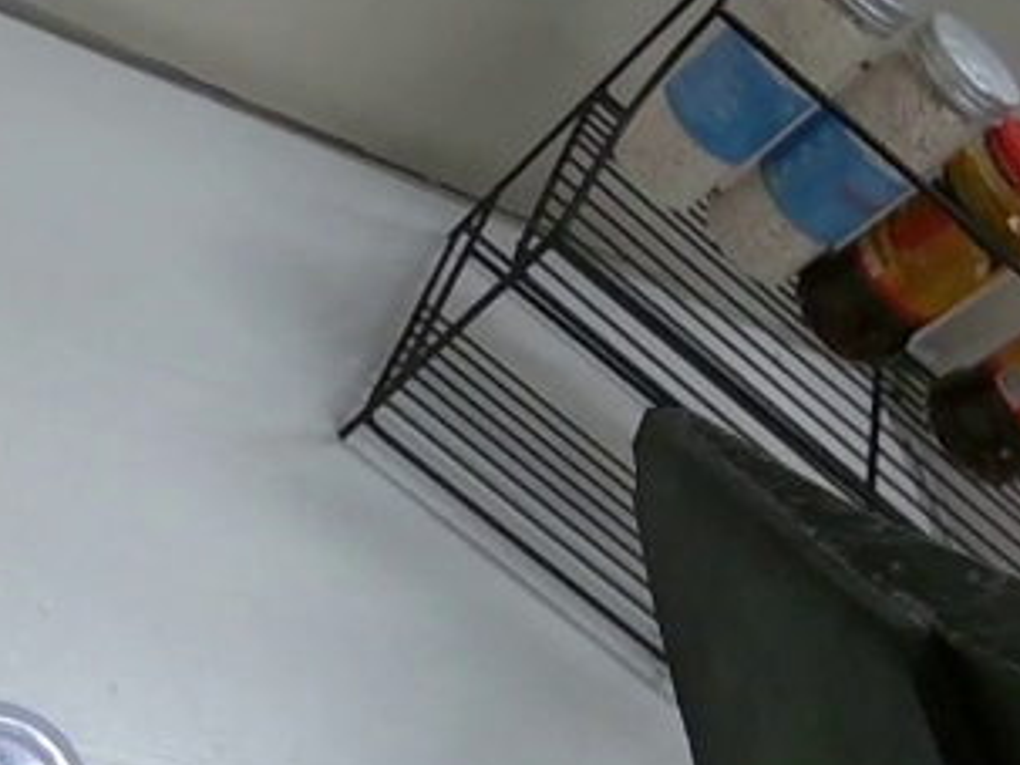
(1) What depth would a depth sensor at the camera report for the blue label at (728, 96), in mm?
Solution: 620mm
(2) Is the width of the blue label at (728, 96) above 80mm? Return a boolean.
Solution: False
(3) Find the depth of the rack. Report lengths in mm.
Solution: 717mm
